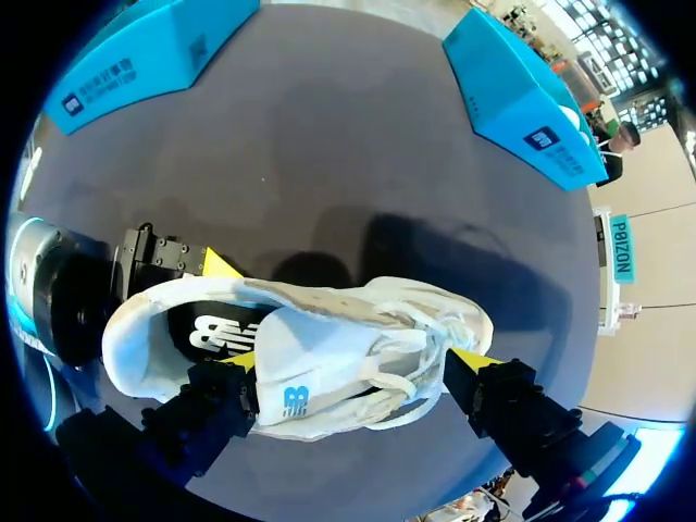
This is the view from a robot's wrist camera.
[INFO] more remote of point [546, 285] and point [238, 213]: Point [546, 285]
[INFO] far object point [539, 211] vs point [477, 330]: Point [539, 211]
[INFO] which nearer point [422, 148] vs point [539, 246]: Point [422, 148]
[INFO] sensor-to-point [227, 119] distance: 17.5cm
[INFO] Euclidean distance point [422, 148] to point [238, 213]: 21.4cm
